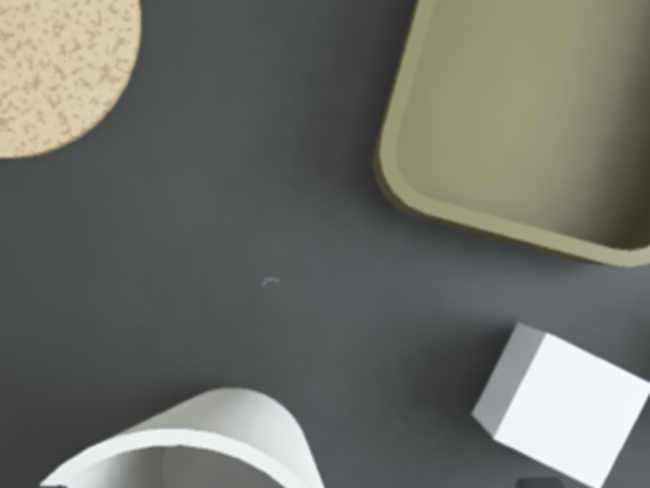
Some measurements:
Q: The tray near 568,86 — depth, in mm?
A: about 262 mm
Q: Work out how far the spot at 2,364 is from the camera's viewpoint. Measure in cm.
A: about 26.3 cm
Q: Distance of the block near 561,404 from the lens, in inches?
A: about 9.1 in
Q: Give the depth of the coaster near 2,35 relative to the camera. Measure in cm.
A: about 26.0 cm
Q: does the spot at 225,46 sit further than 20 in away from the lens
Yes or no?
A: no
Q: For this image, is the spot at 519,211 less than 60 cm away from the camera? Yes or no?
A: yes
